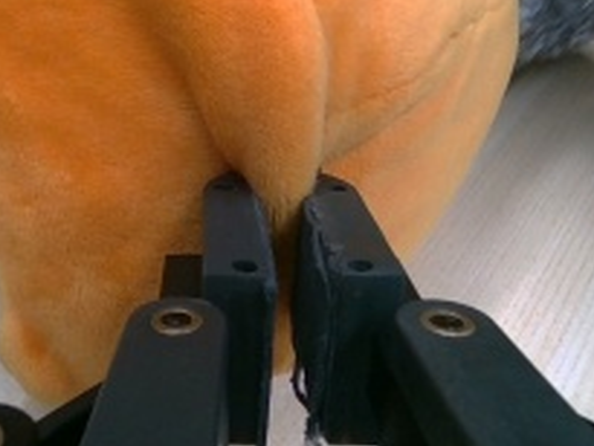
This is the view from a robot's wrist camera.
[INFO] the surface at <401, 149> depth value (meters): 0.12
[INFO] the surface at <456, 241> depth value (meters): 0.19
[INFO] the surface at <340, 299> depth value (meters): 0.08
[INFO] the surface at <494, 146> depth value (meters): 0.22
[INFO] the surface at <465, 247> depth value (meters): 0.19
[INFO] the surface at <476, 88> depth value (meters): 0.12
